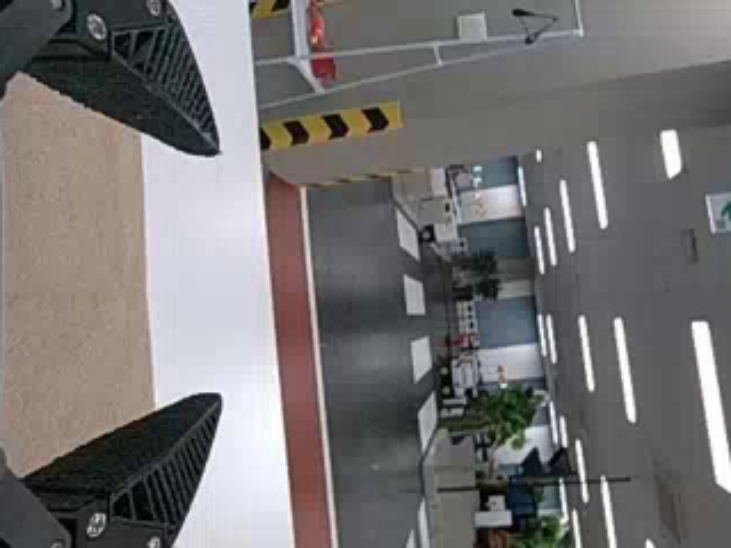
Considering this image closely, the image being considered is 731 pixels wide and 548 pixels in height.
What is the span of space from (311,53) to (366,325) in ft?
9.583

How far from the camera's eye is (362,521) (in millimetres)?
3737

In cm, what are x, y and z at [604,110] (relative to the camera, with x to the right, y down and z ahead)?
(115.9, -79.4, 229.2)

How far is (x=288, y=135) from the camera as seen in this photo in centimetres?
236.8

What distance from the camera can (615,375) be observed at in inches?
257.27

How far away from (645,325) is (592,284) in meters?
2.329

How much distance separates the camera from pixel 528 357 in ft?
36.476

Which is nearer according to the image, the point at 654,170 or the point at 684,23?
the point at 684,23

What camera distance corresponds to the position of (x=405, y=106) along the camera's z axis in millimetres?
2223

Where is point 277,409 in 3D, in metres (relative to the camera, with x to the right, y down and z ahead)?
(-0.109, 0.172, 0.641)

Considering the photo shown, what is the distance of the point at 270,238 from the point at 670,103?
7.119 feet

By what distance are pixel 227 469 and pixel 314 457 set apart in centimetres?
271.8

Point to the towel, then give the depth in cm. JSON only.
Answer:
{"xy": [76, 275], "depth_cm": 35.7}

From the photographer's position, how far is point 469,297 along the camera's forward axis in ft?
38.063

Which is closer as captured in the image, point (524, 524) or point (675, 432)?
point (675, 432)

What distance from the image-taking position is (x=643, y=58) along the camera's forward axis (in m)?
1.955

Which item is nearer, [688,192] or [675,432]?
[688,192]

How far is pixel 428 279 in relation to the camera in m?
9.587
